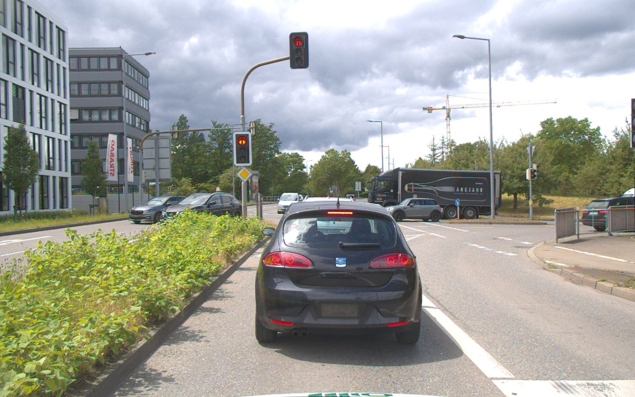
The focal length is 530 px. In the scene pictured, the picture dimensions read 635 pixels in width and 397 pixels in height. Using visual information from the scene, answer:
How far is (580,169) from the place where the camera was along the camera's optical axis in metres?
53.1

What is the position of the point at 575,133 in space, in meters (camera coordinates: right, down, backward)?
(29.69, -6.86, -62.69)

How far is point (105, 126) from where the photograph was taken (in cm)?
7224

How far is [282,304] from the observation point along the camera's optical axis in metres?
5.08

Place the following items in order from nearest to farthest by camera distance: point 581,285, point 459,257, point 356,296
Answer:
point 356,296 → point 581,285 → point 459,257

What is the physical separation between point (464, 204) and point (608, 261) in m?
25.9

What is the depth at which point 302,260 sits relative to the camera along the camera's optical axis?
515 centimetres

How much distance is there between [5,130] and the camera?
42501mm

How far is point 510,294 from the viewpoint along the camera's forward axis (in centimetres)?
857

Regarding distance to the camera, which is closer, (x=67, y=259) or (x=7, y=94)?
(x=67, y=259)

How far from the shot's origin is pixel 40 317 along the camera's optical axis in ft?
16.1

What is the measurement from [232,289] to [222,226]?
5420mm

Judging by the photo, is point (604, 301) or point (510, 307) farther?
point (604, 301)

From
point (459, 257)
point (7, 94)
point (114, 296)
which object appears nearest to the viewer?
point (114, 296)

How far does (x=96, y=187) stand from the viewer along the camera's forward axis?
4643 cm

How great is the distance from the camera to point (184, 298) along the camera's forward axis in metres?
6.38

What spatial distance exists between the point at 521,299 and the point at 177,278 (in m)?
5.10

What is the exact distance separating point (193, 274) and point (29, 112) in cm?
4621

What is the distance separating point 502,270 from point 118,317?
8485 mm

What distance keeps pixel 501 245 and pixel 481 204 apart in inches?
873

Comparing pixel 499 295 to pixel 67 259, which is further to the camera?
pixel 499 295

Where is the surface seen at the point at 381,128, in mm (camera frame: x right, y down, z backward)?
(7311, -7984, -66698)

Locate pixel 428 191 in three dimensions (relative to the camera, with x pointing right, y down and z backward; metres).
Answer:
(7.59, -0.27, -38.17)
